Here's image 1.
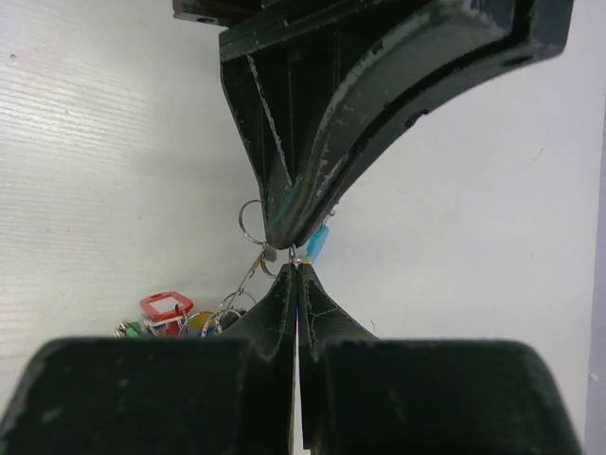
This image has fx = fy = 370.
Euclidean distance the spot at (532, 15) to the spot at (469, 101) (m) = 0.339
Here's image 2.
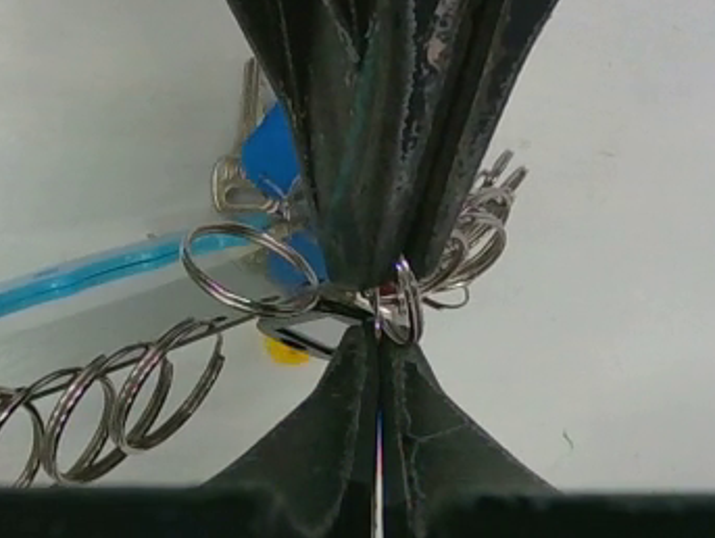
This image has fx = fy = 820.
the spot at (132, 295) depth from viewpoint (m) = 0.252
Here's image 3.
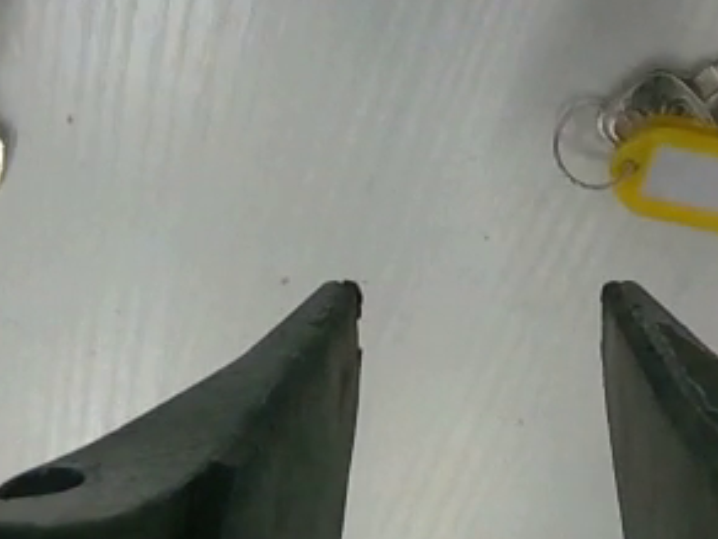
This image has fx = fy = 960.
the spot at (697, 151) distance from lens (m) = 0.189
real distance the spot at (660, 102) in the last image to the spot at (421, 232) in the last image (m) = 0.059
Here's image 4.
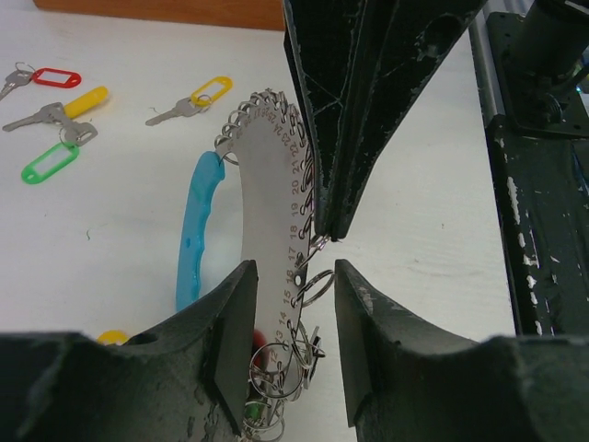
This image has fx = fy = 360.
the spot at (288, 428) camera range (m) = 0.199
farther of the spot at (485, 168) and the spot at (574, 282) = spot at (485, 168)
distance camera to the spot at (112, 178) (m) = 0.290
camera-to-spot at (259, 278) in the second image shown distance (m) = 0.271
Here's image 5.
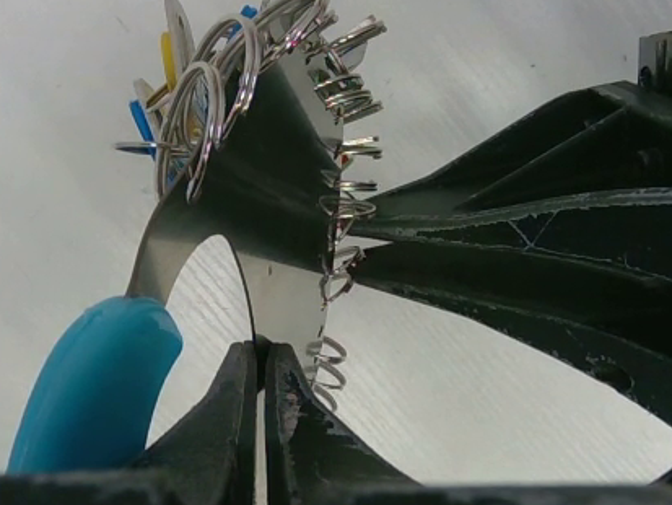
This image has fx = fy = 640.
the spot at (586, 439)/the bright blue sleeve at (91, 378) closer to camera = bright blue sleeve at (91, 378)
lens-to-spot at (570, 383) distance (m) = 0.307
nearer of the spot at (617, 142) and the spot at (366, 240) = spot at (617, 142)
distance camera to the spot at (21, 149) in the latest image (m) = 0.270
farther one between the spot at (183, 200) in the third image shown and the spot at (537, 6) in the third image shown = spot at (183, 200) in the third image shown
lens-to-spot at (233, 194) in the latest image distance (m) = 0.147
